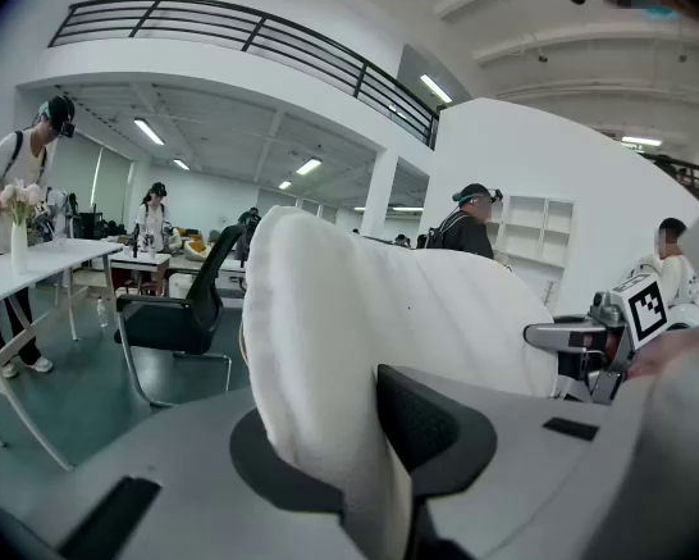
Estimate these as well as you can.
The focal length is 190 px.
**Question:** Which is farther away in this picture, the spot at pixel 186,358 or the spot at pixel 320,100? Answer in JSON.
**Answer:** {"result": "spot at pixel 320,100"}

**Question:** If you stretched a string from the spot at pixel 359,118 straight to the spot at pixel 216,372, how long would it be? I need it in metres. Answer in JSON.
**Answer:** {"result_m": 2.91}

**Question:** The spot at pixel 359,118 — depth? I need it in metres. Answer in JSON.
**Answer:** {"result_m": 1.94}

**Question:** Say the depth of the spot at pixel 216,372. I need it in metres. Answer in JSON.
**Answer:** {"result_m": 1.09}

**Question:** Checking: how far is the spot at pixel 241,263 from my camera right now? I need it in metres. Answer in JSON.
**Answer:** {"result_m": 1.98}

